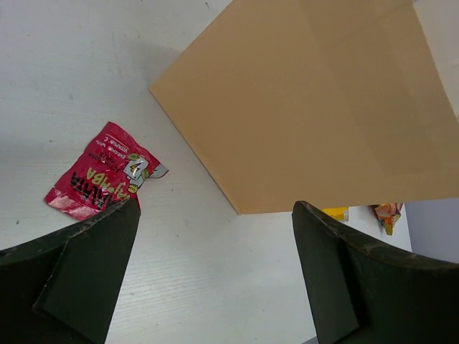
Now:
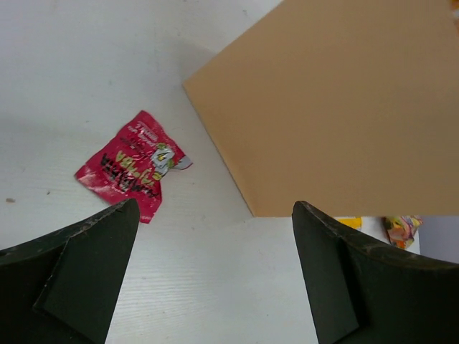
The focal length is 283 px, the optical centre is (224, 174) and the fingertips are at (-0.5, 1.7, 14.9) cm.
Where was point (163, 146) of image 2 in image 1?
[136, 157]
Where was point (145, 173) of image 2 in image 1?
[119, 187]
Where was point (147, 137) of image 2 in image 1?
[117, 149]
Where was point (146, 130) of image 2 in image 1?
[115, 142]
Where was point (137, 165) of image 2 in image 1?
[110, 180]
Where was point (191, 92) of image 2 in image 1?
[160, 96]
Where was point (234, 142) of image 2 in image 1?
[210, 143]
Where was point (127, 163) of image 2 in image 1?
[100, 180]
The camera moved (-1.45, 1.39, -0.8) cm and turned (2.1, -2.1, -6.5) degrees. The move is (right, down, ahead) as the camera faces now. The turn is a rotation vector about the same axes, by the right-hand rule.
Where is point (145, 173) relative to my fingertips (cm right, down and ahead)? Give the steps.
Match in image 1: (119, 187)
Lens distortion: small
With the camera's turn undone = (119, 187) rotated by (-2.1, 2.1, 6.5) degrees = (129, 186)
Parallax in x = 129 - 145 = -16 px
Pixels from centre = 129 - 224 = -95 px
Depth = (focal length × move right - pixels from centre × move ahead) / parallax = (283 × (-1.45) - (-95) × (-0.8)) / (-16) = (-410.35 - 76) / (-16) = -486.35 / (-16) = 30.4 cm
Right of the camera = (x - centre x) × depth / focal length = (145 - 224) × 30.4 / 283 = -8.5 cm
Down from the camera = (y - centre y) × depth / focal length = (173 - 174) × 30.4 / 283 = -0.1 cm
From the fingertips = (right, down, depth) - fingertips = (-8.5, -0.1, 30.4) - (-0.5, 1.7, 14.9) = (-8.0, -1.8, 15.5) cm
Between the fingers? no
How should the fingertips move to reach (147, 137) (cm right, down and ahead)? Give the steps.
Match in image 1: (117, 149)
Lens distortion: small
With the camera's turn undone = (117, 149) rotated by (-2.1, 2.1, 6.5) degrees = (132, 148)
Parallax in x = 132 - 147 = -15 px
Pixels from centre = 132 - 224 = -92 px
Depth = (focal length × move right - pixels from centre × move ahead) / parallax = (283 × (-1.45) - (-92) × (-0.8)) / (-15) = (-410.35 - 73.6) / (-15) = -483.95 / (-15) = 32.3 cm
Right of the camera = (x - centre x) × depth / focal length = (147 - 224) × 32.3 / 283 = -8.8 cm
Down from the camera = (y - centre y) × depth / focal length = (137 - 174) × 32.3 / 283 = -4.2 cm
From the fingertips = (right, down, depth) - fingertips = (-8.8, -4.2, 32.3) - (-0.5, 1.7, 14.9) = (-8.3, -5.9, 17.4) cm
Between the fingers? no
